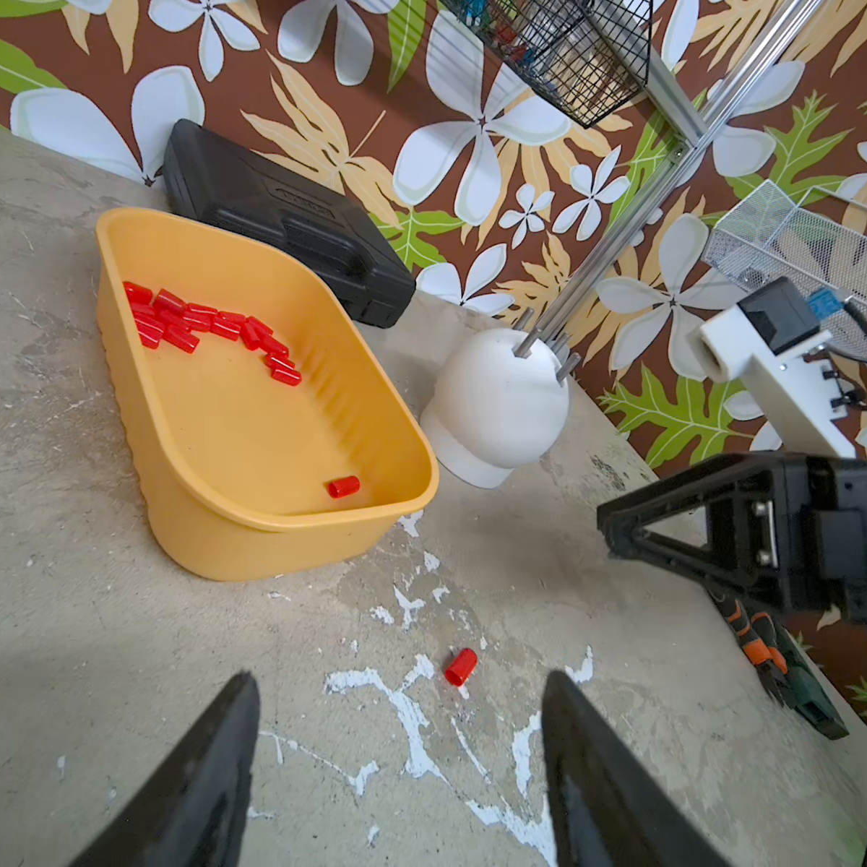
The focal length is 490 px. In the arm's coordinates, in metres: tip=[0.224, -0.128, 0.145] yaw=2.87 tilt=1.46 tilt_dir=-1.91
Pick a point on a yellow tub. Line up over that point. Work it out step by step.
Yellow tub: pixel (240, 443)
Going straight down, the gripper lands: below the picture
Gap right in the picture ≈ -0.043 m
Gap up in the picture ≈ 0.200 m
Picture right, in the arm's axes = (cos(yaw), sin(yaw)) = (cos(2.87), sin(2.87)) = (-0.963, 0.268)
Picture up, in the arm's axes = (-sin(yaw), cos(yaw)) = (-0.268, -0.963)
Move = gap right × picture right + gap up × picture up = -0.043 × (-0.963, 0.268) + 0.200 × (-0.268, -0.963) = (-0.012, -0.204) m
New position = tip + move = (0.224, -0.128) + (-0.012, -0.204) = (0.212, -0.332) m
Length of the move = √((-0.012)² + (-0.204)²) = 0.204 m
Lined up already (within 0.02 m)? 0.204 ≥ 0.02, so no
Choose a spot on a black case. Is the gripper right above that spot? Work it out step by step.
Black case: pixel (225, 188)
Going straight down, the gripper lands: below the picture
Gap right in the picture ≈ -0.140 m
Gap up in the picture ≈ 0.403 m
Picture right, in the arm's axes = (cos(yaw), sin(yaw)) = (cos(2.87), sin(2.87)) = (-0.963, 0.268)
Picture up, in the arm's axes = (-sin(yaw), cos(yaw)) = (-0.268, -0.963)
Move = gap right × picture right + gap up × picture up = -0.140 × (-0.963, 0.268) + 0.403 × (-0.268, -0.963) = (0.027, -0.426) m
New position = tip + move = (0.224, -0.128) + (0.027, -0.426) = (0.251, -0.554) m
Length of the move = √(0.027² + (-0.426)²) = 0.427 m
Lined up (within 0.02 m)? 0.427 ≥ 0.02, so no
